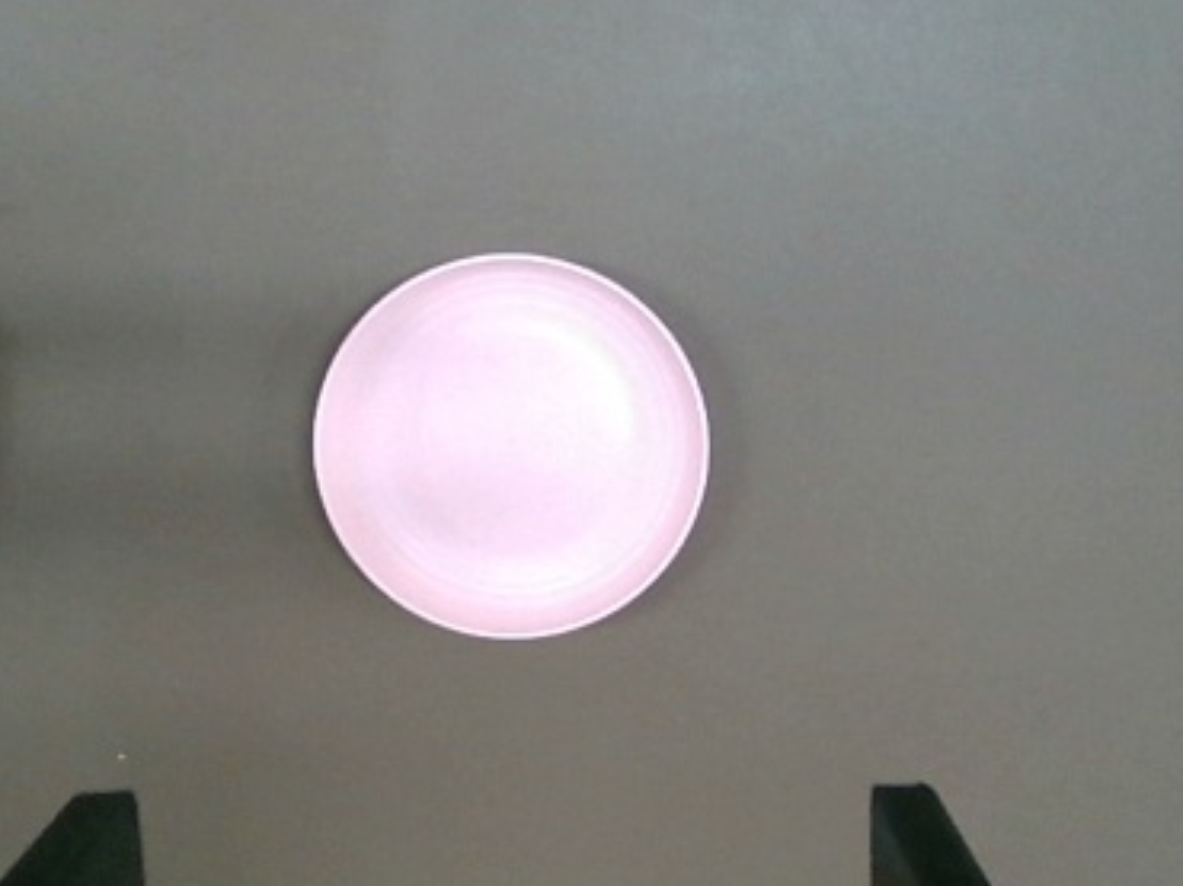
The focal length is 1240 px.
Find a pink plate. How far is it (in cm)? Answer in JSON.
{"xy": [513, 449], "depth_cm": 63.5}
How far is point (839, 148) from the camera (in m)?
0.619
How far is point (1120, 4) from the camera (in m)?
0.607
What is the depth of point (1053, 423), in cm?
64.1
